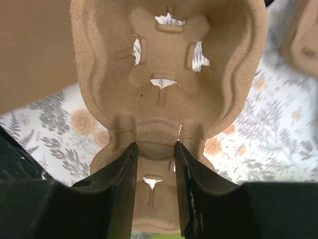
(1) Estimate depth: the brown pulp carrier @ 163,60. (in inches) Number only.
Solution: 5.6
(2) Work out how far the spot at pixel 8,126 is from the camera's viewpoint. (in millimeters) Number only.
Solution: 309
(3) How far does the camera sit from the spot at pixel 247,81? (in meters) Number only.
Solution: 0.111
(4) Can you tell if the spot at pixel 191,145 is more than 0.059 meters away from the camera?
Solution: yep
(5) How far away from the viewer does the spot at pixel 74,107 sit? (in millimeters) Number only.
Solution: 302
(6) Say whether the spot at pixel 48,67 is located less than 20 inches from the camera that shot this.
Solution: yep
